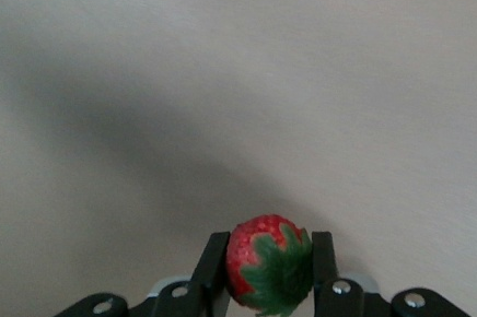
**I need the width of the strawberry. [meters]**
0.027 meters

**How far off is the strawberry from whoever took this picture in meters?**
0.131 meters

